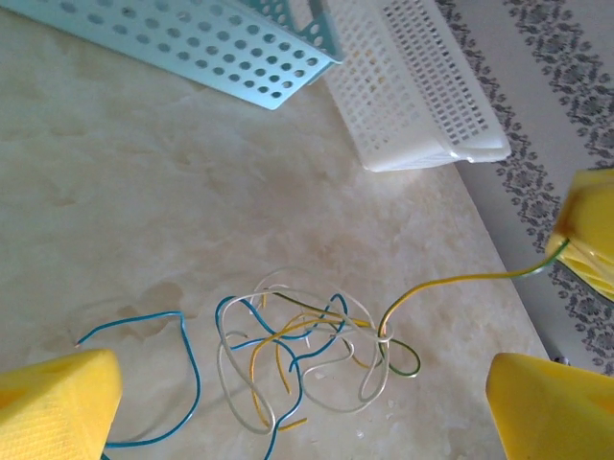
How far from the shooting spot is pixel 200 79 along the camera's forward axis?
300 millimetres

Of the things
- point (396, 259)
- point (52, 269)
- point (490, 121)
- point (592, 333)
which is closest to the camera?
point (52, 269)

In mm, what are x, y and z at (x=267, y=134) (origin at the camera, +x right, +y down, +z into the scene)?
(-30, -90, 344)

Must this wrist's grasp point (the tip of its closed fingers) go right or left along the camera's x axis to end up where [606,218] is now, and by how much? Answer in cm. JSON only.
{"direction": "right", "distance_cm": 8.4}

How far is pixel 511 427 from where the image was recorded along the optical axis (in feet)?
0.280

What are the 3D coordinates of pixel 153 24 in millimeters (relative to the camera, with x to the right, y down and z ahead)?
(-97, -138, 246)

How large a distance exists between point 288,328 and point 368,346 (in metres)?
0.089

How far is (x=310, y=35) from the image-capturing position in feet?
1.105

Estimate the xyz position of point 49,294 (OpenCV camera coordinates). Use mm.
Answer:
(-123, 30, 183)

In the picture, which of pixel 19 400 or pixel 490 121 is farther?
pixel 490 121

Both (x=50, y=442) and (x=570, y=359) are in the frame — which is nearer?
(x=50, y=442)

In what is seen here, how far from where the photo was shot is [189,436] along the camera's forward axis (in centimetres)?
19.9

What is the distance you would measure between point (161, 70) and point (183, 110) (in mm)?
36

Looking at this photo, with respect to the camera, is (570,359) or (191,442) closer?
(191,442)

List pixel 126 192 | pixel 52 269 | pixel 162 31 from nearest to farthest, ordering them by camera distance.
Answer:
pixel 52 269 → pixel 126 192 → pixel 162 31

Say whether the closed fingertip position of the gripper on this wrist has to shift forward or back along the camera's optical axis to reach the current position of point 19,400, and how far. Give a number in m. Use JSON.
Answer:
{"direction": "back", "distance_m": 0.025}

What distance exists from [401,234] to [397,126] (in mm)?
126

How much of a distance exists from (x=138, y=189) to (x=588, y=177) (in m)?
0.228

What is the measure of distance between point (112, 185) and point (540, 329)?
733 mm

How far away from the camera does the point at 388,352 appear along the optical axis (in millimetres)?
329

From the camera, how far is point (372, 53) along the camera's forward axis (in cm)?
37.5

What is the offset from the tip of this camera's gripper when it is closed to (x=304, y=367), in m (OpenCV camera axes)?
(0.002, 0.061, 0.175)

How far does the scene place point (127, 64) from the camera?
0.882 ft

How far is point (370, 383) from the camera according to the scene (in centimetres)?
30.7

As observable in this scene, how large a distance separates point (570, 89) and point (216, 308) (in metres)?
0.673

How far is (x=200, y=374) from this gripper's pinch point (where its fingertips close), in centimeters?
14.4

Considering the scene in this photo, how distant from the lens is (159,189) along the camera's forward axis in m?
0.247
